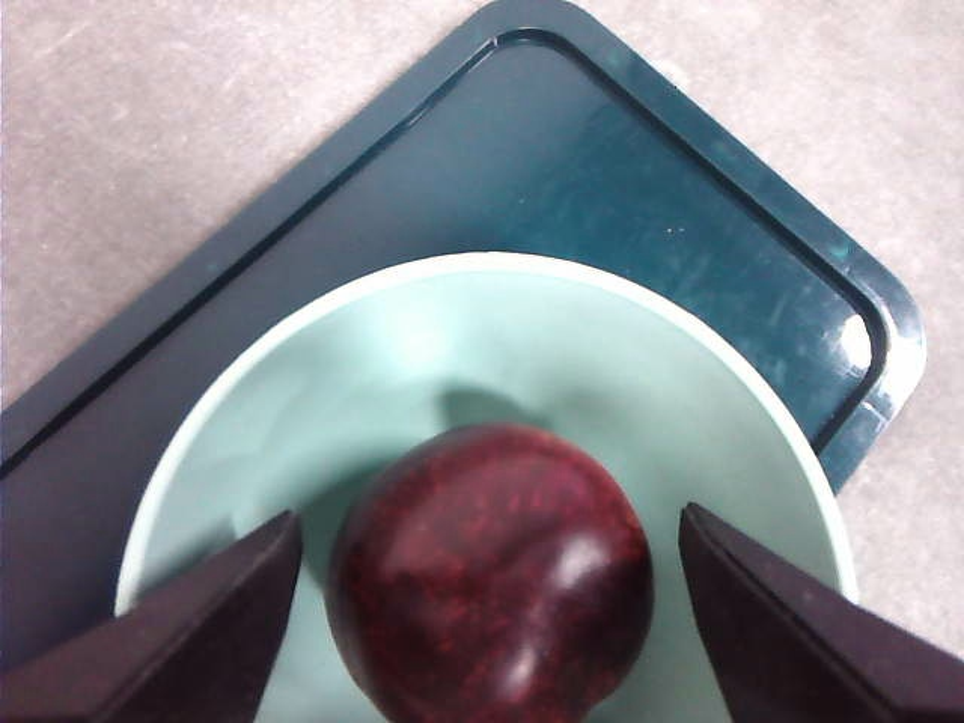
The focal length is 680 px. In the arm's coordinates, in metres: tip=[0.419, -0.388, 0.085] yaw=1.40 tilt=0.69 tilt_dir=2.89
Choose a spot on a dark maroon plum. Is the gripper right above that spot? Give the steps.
Dark maroon plum: at (490, 586)
Where the gripper would land: (498, 526)
Offset right in the image ≈ -0.003 m
Offset up in the image ≈ -0.011 m
Image right, in the arm's axes = (cos(yaw), sin(yaw)) = (cos(1.40), sin(1.40)) = (0.170, 0.985)
Image up, in the arm's axes = (-sin(yaw), cos(yaw)) = (-0.985, 0.170)
Move = offset right · image right + offset up · image up = -0.003 · (0.170, 0.985) + (-0.011) · (-0.985, 0.170) = (0.010, -0.005) m
Goal = tip + move = (0.419, -0.388) + (0.010, -0.005) = (0.429, -0.393) m
Length of the move = √(0.010² + (-0.005)²) = 0.011 m
Lined up (within 0.02 m)? 0.011 < 0.02, so yes
